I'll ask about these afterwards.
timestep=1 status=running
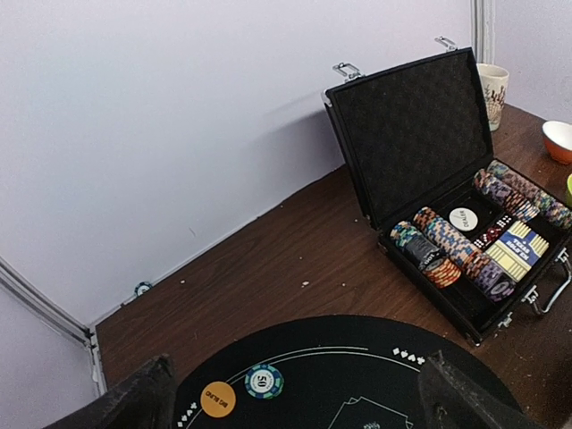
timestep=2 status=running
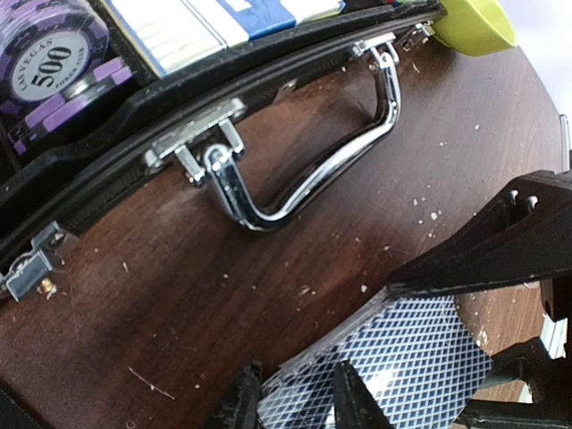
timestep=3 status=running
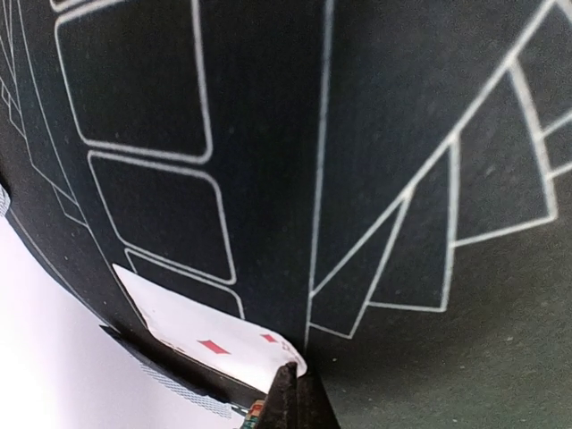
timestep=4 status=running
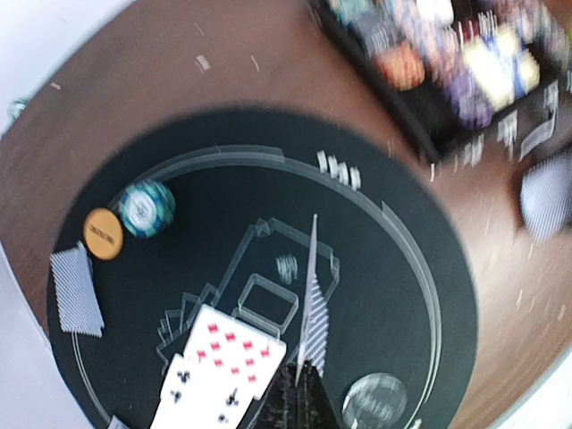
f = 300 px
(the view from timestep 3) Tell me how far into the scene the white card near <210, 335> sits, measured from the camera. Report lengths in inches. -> 4.1
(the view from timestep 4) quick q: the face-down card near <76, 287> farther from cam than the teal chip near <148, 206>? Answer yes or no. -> Yes.
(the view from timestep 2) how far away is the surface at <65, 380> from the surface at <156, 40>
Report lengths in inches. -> 4.4
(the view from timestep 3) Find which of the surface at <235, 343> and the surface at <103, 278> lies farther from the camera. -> surface at <103, 278>
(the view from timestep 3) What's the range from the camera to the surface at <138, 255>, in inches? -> 3.5
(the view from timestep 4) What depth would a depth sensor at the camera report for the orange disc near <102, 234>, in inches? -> 10.3
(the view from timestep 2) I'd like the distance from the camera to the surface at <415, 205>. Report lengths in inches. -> 5.7
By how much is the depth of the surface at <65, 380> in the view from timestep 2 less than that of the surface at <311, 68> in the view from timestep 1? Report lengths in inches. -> 15.7
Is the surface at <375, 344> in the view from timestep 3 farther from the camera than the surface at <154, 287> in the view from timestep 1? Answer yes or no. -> No.
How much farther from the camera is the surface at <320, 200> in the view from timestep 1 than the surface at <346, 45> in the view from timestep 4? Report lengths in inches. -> 12.1
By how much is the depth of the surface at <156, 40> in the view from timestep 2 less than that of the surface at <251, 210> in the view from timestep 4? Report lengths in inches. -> 7.3
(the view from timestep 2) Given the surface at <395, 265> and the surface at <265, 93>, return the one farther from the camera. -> surface at <395, 265>
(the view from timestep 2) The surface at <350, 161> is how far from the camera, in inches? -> 4.7
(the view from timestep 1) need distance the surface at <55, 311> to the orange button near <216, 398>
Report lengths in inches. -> 13.6
